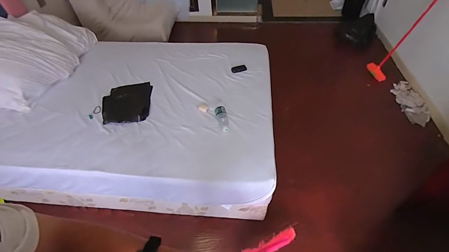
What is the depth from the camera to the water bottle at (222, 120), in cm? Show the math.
Opposite edges: (219, 106), (225, 132)
Real size across the view ~ 15.6 cm
Size in the image = sqrt((225 - 219)**2 + (132 - 106)**2) = 27 px
Focal length ~ 250 px
Distance = focal length * real size / size in the image = 250 * 15.6 / 27 = 144.4 cm
